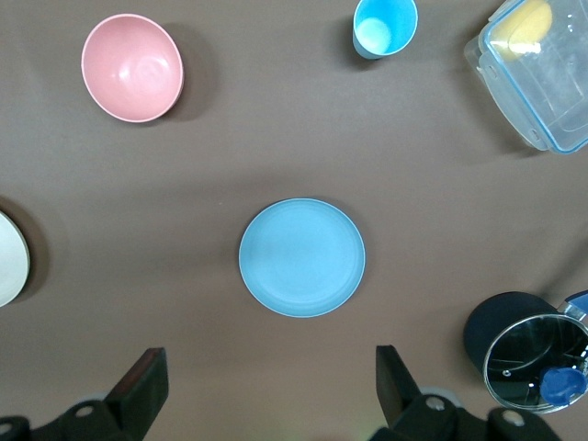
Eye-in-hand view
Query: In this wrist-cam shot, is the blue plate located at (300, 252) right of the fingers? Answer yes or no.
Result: yes
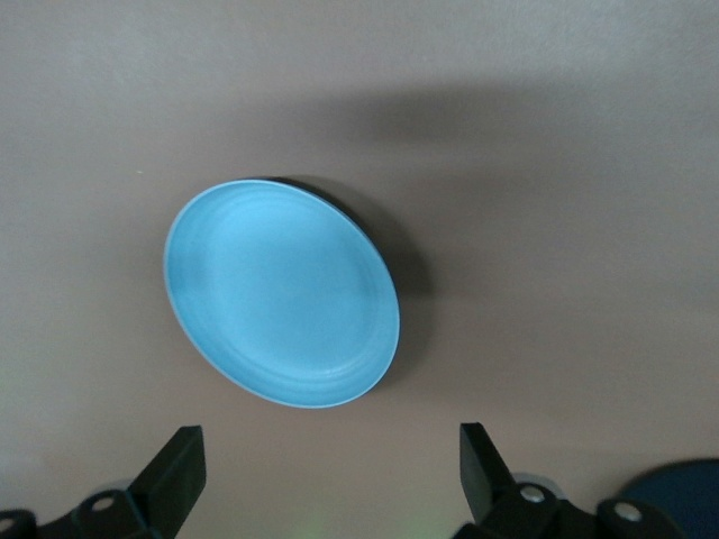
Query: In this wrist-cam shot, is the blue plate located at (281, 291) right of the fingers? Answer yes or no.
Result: no
